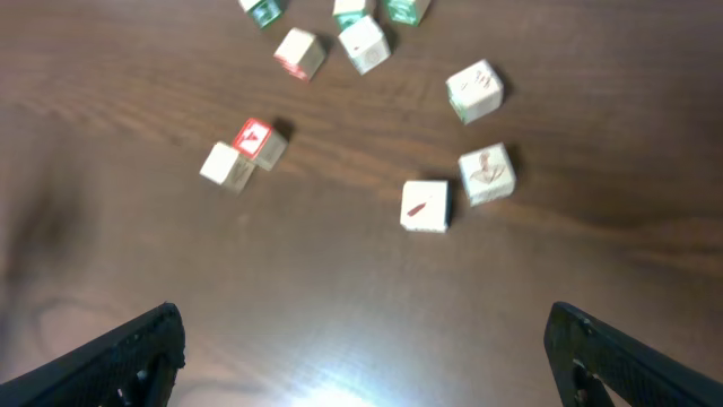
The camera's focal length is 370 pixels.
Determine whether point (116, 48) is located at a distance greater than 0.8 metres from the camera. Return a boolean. False
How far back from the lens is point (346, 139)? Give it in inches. Approximately 12.9 inches
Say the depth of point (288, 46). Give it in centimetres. Approximately 33.2 centimetres
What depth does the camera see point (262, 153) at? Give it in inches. Approximately 12.6 inches
